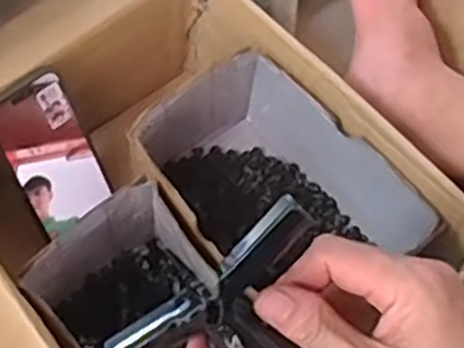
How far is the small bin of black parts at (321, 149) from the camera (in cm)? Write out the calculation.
Endpoints: (138, 120), (441, 224)
Physical size ≈ 25.8 cm
Size in the image = √((441 - 138)² + (224 - 120)²) = 320 px
Focal length ≈ 740 px
Depth = focal length × physical size / size in the image = 740 × 25.8 / 320 = 59.7 cm
